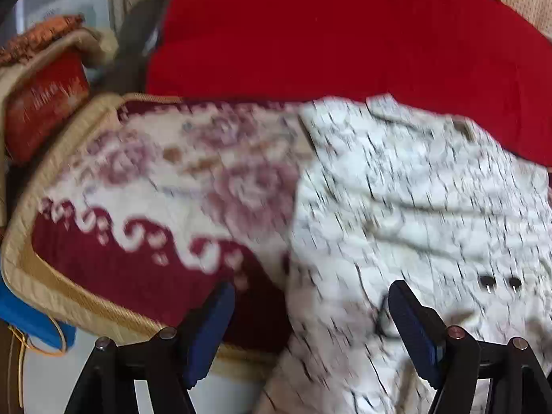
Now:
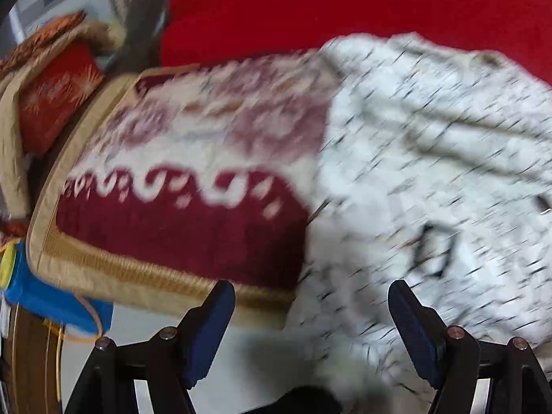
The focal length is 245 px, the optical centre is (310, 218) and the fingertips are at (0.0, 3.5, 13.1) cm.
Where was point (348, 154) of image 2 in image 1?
[315, 231]
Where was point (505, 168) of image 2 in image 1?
[455, 252]
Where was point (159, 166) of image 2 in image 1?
[137, 217]
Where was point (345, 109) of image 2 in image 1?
[314, 189]
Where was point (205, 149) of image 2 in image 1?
[182, 208]
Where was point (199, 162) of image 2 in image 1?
[176, 222]
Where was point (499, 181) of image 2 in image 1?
[449, 264]
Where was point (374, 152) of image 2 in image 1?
[338, 232]
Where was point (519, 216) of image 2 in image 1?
[463, 296]
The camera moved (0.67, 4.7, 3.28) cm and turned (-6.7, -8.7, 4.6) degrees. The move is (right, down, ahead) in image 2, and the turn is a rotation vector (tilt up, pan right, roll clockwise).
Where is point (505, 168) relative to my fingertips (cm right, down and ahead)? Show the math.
Match in image 1: (455, 252)
Lens distortion: too large to triangulate
Depth by eye ≈ 18.3 cm
Right of the camera ≈ 19.5 cm
Down from the camera ≈ -5.0 cm
From the fingertips = (right, down, depth) − fingertips = (19.5, -5.0, 18.3) − (0.0, 3.5, 13.1) = (19.5, -8.5, 5.2) cm
Between the fingers? no
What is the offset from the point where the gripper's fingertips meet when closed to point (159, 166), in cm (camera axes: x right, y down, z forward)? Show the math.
Match in image 1: (137, 217)
Lens distortion: too large to triangulate
Depth by eye ≈ 26.5 cm
Right of the camera ≈ -19.2 cm
Down from the camera ≈ -6.7 cm
From the fingertips = (right, down, depth) − fingertips = (-19.2, -6.7, 26.5) − (0.0, 3.5, 13.1) = (-19.2, -10.2, 13.4) cm
Between the fingers? no
